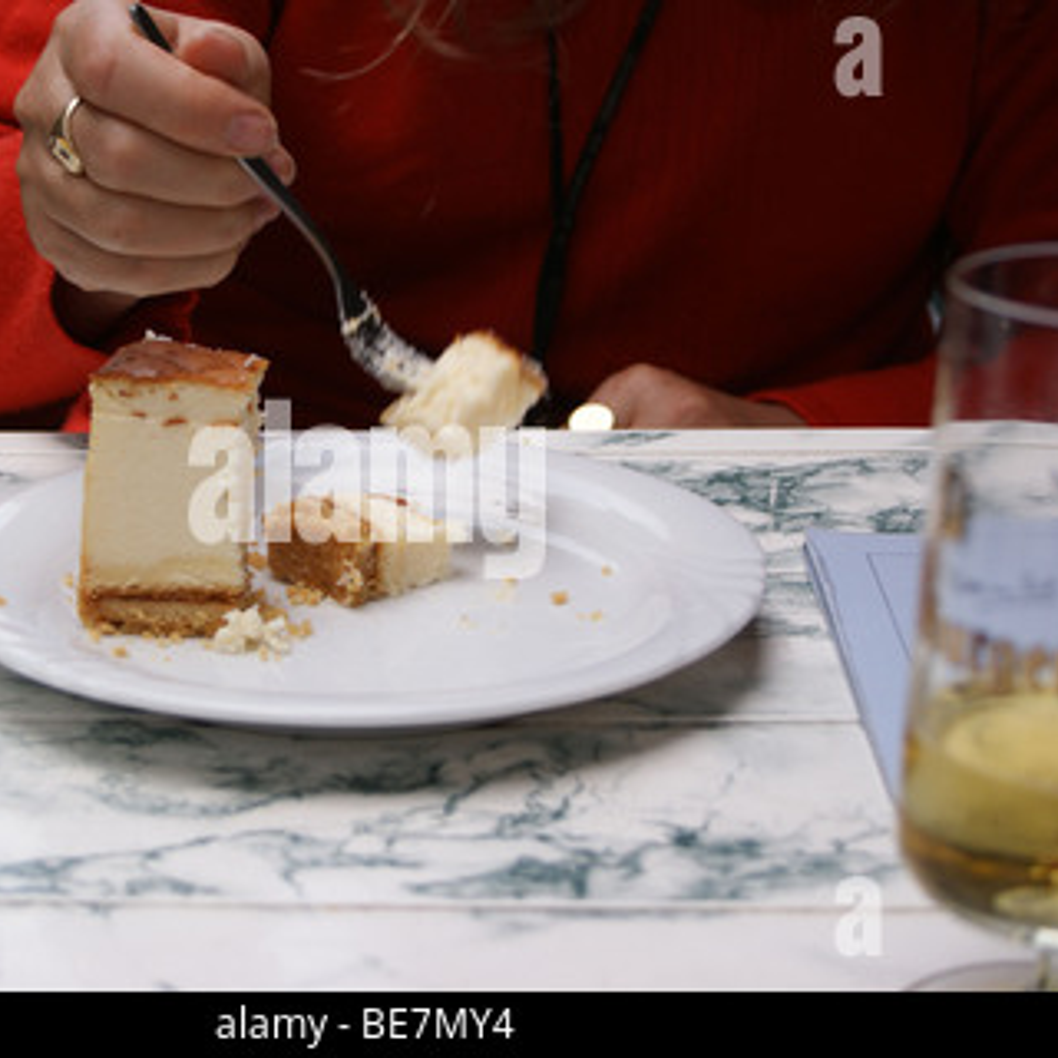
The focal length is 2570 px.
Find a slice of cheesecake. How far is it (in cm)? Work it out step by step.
Position in the image: (170, 490)
Edge pixels: (153, 633), (186, 345)
Apparent span = √((186 − 153)² + (633 − 345)²) = 290 px
Real span ≈ 7.0 cm
Distance from the camera = focal length × real span / apparent span = 2570 × 7.0 / 290 = 62.0 cm
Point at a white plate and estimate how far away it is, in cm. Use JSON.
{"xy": [424, 643], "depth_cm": 60.6}
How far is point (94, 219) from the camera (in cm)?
70.7
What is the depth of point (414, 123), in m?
0.86
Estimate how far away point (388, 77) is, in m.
0.86
